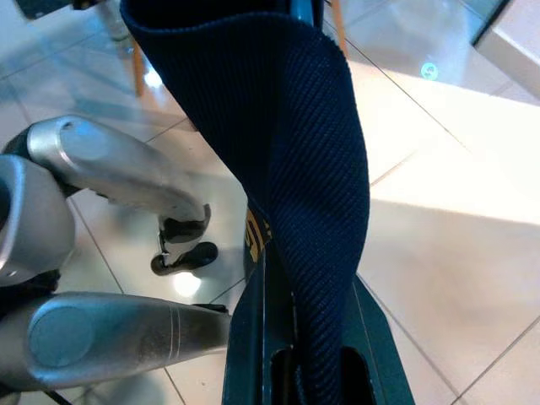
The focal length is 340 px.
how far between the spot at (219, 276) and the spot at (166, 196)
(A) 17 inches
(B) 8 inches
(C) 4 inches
(A) 17 inches

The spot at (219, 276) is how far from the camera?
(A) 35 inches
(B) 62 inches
(A) 35 inches

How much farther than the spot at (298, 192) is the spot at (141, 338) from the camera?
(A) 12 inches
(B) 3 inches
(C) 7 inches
(A) 12 inches

